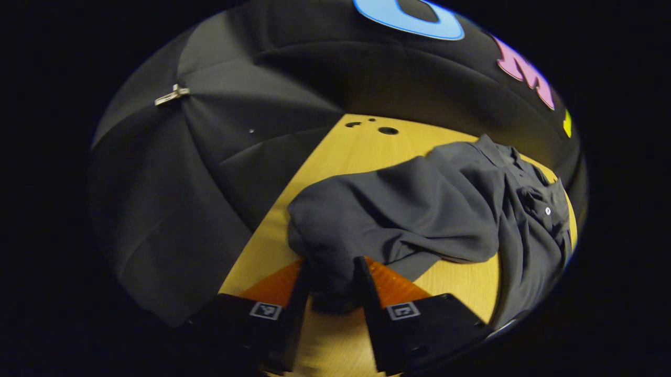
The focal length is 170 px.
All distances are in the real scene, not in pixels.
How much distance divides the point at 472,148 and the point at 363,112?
0.350 m

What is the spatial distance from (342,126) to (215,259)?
2.049 ft

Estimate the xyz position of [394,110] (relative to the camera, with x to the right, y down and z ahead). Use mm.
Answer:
(184, -284, 435)

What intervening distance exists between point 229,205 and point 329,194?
453mm

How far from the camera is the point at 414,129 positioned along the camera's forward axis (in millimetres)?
404

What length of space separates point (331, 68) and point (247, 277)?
525 millimetres

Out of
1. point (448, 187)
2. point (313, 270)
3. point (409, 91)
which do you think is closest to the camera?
point (313, 270)

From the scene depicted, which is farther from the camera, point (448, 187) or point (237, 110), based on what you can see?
point (237, 110)

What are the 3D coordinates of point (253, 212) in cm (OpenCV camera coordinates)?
(-29.4, 8.4, 55.2)

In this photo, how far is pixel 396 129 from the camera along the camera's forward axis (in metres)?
0.402

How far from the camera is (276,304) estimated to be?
65 millimetres

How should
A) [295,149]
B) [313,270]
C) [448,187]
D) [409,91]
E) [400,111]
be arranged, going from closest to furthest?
[313,270]
[448,187]
[409,91]
[400,111]
[295,149]

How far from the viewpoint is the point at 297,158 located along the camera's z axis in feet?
1.799

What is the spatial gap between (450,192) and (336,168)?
0.587ft

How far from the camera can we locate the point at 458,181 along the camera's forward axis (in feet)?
0.636

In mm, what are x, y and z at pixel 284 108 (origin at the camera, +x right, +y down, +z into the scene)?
(-149, -285, 428)

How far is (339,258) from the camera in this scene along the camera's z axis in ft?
0.413

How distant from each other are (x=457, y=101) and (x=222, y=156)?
72.3 centimetres

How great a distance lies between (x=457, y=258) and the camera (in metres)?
0.127

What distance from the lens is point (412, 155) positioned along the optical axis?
0.299 metres

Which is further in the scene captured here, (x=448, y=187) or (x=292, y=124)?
(x=292, y=124)

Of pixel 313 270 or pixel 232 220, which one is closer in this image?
pixel 313 270

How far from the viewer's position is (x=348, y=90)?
407 millimetres
